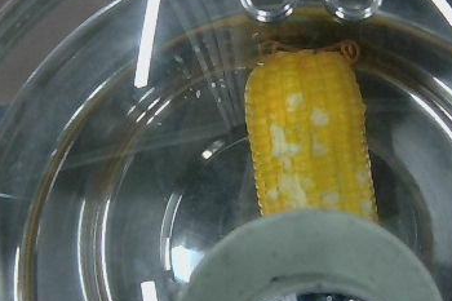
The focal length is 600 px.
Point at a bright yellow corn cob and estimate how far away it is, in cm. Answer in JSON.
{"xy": [304, 101], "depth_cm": 24.0}
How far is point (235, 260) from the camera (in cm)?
15.8
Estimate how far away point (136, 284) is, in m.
0.278
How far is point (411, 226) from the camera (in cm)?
29.0
